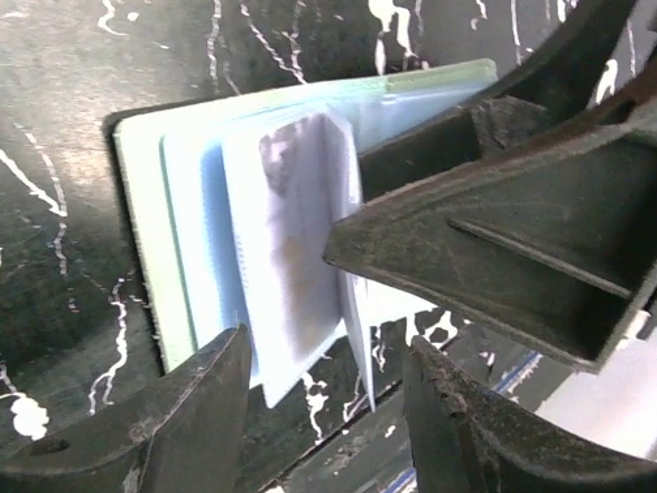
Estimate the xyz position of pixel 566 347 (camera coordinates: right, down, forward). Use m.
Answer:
(0.064, 0.027, 0.149)

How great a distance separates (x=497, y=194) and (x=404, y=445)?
0.678 ft

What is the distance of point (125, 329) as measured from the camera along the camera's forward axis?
174 millimetres

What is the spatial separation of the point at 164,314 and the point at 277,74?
8.6 centimetres

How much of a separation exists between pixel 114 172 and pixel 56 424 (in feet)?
0.26

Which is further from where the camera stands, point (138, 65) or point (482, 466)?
point (138, 65)

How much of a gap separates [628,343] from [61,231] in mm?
525

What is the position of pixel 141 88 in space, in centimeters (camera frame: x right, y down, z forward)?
(-5.2, -4.4, 15.9)

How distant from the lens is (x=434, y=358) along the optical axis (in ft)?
0.39

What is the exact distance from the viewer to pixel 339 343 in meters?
0.24

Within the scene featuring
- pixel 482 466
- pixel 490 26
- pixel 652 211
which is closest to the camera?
pixel 482 466

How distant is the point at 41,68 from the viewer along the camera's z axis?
0.462 feet

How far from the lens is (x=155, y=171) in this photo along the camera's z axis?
0.548ft

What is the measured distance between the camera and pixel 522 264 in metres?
0.15

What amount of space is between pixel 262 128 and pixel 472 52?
12.2 centimetres

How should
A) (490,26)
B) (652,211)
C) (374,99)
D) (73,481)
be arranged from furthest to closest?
(490,26) → (374,99) → (652,211) → (73,481)

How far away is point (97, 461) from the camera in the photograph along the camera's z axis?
0.203 feet

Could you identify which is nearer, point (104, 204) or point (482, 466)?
point (482, 466)

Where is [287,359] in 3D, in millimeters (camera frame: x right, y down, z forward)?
(-16, 43, 214)

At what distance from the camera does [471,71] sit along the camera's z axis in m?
0.24

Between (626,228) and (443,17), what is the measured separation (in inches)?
5.09

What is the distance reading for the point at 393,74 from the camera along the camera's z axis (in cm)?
22.3

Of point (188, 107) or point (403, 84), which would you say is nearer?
point (188, 107)
